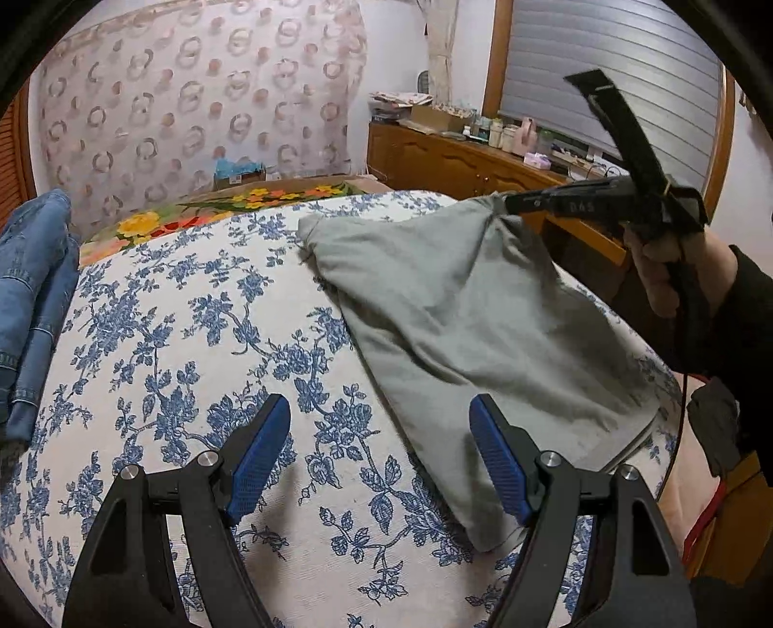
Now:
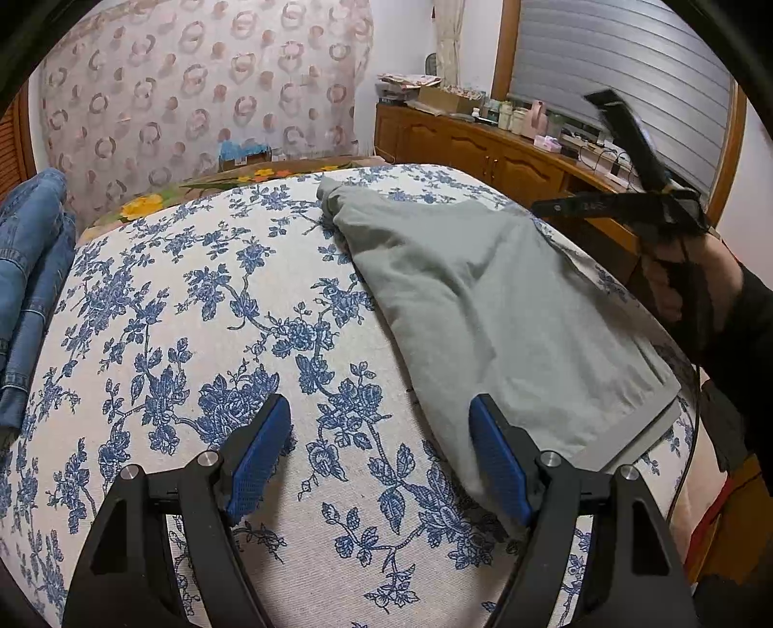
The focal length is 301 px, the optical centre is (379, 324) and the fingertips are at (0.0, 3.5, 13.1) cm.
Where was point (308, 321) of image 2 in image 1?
[305, 348]
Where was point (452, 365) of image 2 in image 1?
[435, 387]
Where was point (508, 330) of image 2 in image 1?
[489, 354]
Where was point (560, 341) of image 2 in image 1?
[538, 364]
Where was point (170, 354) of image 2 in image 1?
[179, 376]
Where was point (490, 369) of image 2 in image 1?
[469, 389]
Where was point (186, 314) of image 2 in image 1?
[192, 339]
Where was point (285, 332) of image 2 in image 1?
[284, 357]
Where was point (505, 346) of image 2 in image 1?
[485, 368]
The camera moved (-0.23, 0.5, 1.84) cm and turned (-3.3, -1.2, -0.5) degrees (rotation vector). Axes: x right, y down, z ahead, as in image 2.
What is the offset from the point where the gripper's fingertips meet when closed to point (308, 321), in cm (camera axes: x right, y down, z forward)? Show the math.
In image 1: (305, 348)
Lens distortion: small
With the camera's turn undone = (305, 348) rotated by (3.3, 1.2, 0.5) degrees = (312, 330)
Disparity in y = 330 - 321 = 9 px, too small to triangulate
Depth ≈ 16.5 cm
Right of the camera = (x - centre x) * depth / focal length = (308 - 379) * 16.5 / 301 = -3.9 cm
Down from the camera = (y - centre y) * depth / focal length = (321 - 324) * 16.5 / 301 = -0.2 cm
Offset = (right, down, depth) - fingertips = (-3.9, -0.2, 16.5) - (0.0, 3.5, 13.1) = (-3.9, -3.7, 3.4) cm
If I closed now, would that point be between the fingertips? no
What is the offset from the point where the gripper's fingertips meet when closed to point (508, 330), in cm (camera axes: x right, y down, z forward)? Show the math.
In image 1: (489, 354)
Lens distortion: too large to triangulate
Depth ≈ 16.5 cm
Right of the camera ≈ 7.6 cm
Down from the camera ≈ 0.3 cm
Offset = (right, down, depth) - fingertips = (7.6, 0.3, 16.5) - (0.0, 3.5, 13.1) = (7.6, -3.2, 3.4) cm
If I closed now, would that point be between the fingertips? no
